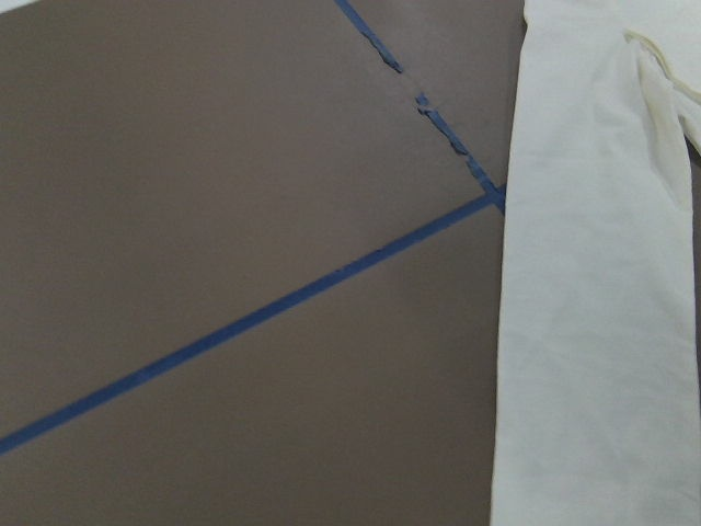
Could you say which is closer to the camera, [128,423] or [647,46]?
[128,423]

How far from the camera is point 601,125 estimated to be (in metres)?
0.41

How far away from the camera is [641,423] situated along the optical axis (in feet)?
1.04

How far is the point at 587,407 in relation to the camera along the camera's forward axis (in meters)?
0.32

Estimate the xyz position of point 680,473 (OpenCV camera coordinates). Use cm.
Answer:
(19.9, 12.6, 30.6)

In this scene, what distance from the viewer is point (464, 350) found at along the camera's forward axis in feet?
1.11

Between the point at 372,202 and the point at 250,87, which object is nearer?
the point at 372,202

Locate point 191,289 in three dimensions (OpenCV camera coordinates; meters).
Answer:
(-0.112, 0.017, 0.358)

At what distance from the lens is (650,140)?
0.41 m

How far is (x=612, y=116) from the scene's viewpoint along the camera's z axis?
1.373ft

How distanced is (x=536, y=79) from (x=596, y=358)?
0.24m

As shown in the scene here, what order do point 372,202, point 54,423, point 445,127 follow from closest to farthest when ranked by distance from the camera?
point 54,423
point 372,202
point 445,127

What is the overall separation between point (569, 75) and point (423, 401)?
1.014ft

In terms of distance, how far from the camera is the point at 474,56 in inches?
17.68

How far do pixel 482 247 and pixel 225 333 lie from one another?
19.3cm

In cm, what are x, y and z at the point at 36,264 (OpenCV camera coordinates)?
(-22.7, -0.1, 36.7)

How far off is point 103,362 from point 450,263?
9.70 inches

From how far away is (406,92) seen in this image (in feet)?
1.42

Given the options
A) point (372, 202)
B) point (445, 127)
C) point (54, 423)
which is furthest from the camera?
point (445, 127)

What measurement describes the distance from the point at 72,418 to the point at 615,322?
0.36 metres

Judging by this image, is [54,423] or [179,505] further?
[54,423]

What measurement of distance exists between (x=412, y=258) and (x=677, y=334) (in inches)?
7.28

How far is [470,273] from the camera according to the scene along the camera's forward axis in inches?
14.31
